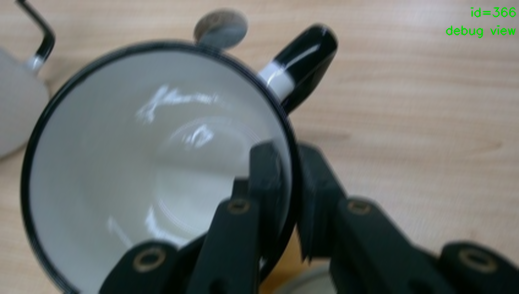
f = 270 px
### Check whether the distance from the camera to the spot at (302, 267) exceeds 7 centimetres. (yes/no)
Yes.

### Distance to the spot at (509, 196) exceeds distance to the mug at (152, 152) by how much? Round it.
4 centimetres.

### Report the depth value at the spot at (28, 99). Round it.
20 centimetres.

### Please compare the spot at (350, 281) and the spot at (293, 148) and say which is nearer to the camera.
The spot at (350, 281).

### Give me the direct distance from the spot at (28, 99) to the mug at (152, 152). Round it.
16 centimetres.

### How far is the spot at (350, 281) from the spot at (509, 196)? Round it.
17 centimetres.

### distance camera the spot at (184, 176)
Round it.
13 centimetres.

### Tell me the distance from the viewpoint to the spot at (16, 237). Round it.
19 centimetres.

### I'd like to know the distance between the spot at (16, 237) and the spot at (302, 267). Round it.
20 centimetres.

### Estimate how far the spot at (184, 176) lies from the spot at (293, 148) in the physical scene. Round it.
6 centimetres.

